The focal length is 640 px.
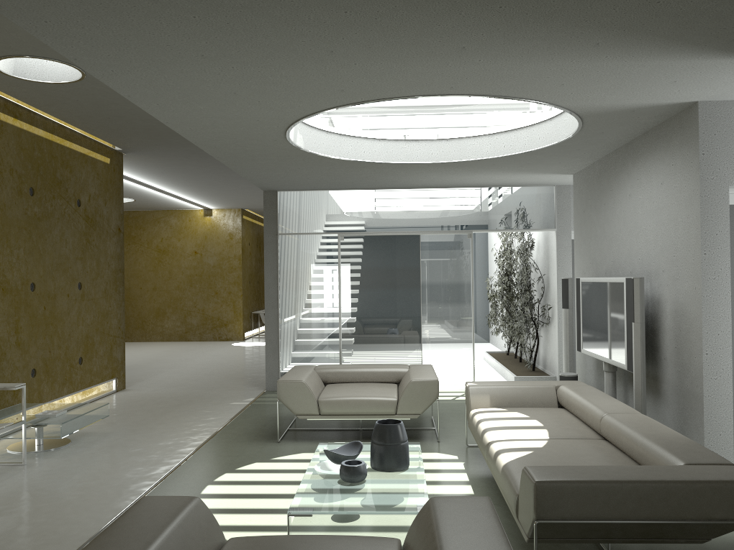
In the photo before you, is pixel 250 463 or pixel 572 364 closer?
pixel 250 463

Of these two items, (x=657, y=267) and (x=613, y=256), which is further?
(x=613, y=256)

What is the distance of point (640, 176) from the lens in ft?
18.2

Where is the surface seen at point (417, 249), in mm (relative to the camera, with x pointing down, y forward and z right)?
(-335, 8483, 674)

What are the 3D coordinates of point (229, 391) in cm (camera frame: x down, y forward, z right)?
(157, 859, -184)

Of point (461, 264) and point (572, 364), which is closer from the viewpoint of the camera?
point (572, 364)

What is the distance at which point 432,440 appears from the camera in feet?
19.1

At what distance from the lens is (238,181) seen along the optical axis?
11.6m

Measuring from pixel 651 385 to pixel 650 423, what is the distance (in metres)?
1.66

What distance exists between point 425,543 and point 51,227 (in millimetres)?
6201

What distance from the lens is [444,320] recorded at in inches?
333

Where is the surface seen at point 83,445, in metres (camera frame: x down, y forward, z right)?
(1.56, 5.83, -2.59)

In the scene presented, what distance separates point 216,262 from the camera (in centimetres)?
1586

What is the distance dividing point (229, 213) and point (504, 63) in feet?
42.4

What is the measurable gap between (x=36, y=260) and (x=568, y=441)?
18.4ft

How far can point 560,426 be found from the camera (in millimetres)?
4475

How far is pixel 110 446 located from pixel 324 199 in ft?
13.7

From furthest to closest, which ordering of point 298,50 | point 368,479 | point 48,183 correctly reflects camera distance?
1. point 48,183
2. point 368,479
3. point 298,50

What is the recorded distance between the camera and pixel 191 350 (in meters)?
13.8

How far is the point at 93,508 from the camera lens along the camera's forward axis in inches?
165

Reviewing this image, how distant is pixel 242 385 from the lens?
9047 mm

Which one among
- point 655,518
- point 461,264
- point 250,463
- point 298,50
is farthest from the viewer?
point 461,264

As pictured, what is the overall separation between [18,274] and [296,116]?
11.9ft
